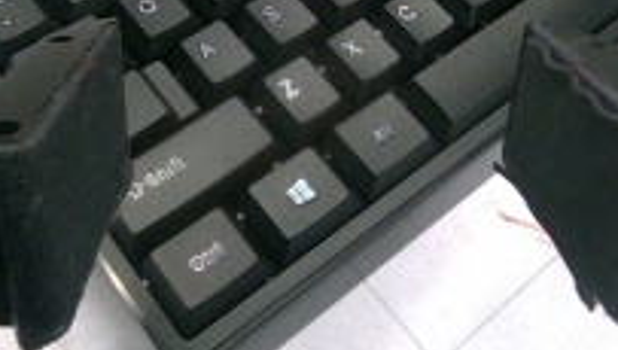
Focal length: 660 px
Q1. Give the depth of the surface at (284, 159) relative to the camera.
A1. 5.7 inches

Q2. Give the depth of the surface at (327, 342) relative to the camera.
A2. 5.5 inches

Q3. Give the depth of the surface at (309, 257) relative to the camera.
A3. 5.3 inches

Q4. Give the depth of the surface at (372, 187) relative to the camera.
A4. 5.6 inches

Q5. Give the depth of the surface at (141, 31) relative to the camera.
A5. 5.9 inches

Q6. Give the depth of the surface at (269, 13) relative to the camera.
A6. 6.1 inches

